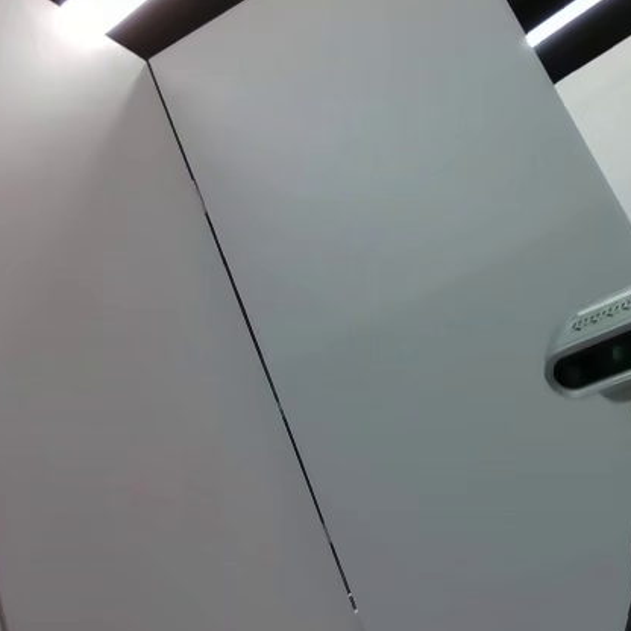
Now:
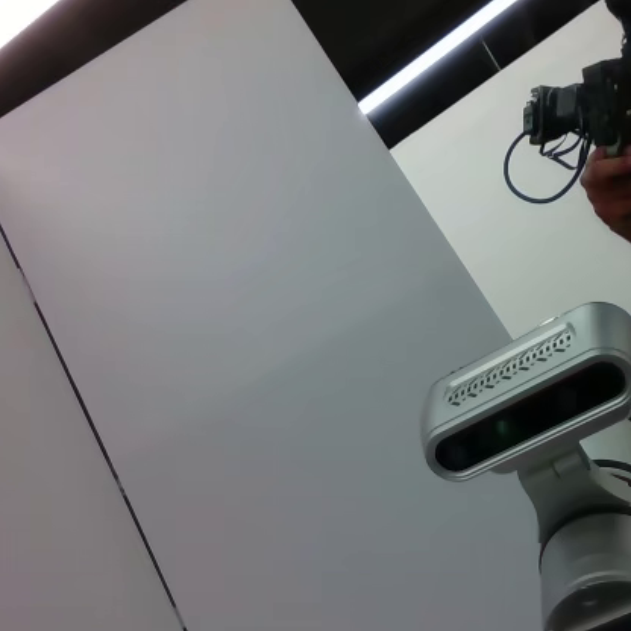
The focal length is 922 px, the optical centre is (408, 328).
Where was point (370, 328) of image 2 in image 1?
[520, 263]
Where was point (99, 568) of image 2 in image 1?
[251, 465]
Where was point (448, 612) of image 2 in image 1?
[574, 544]
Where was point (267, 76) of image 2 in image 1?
[438, 5]
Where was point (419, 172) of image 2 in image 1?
[583, 110]
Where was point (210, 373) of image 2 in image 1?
[362, 295]
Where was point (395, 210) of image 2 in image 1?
[554, 145]
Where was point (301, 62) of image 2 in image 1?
out of view
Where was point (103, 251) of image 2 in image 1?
[271, 171]
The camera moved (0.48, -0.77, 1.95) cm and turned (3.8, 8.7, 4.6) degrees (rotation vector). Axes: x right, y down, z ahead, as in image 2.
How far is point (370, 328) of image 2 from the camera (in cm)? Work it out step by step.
In image 1: (520, 263)
Lens distortion: small
With the camera's turn undone = (520, 263) rotated by (-3.8, -8.7, -4.6) degrees = (376, 321)
Disparity in y = 321 - 328 = -7 px, too small to triangulate
Depth: about 91.6 cm
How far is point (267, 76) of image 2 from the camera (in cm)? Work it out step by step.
In image 1: (438, 5)
Lens distortion: small
With the camera's turn undone = (438, 5) rotated by (-3.8, -8.7, -4.6) degrees = (275, 74)
Disparity in x = 275 - 267 = 8 px, too small to triangulate
Depth: about 100.5 cm
